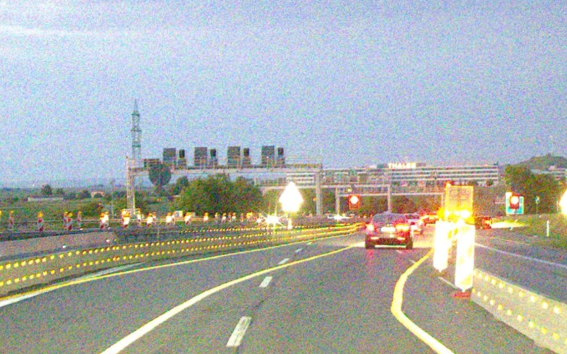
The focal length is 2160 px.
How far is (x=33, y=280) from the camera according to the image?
125 ft

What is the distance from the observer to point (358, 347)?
76.8 ft

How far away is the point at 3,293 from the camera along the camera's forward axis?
34566 mm

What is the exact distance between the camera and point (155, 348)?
22.9 metres

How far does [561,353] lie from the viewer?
22470 millimetres

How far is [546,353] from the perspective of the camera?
2249cm

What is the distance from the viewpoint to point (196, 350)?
22.7 m

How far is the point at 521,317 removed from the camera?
28710 millimetres

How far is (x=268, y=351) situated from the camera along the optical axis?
74.6 ft
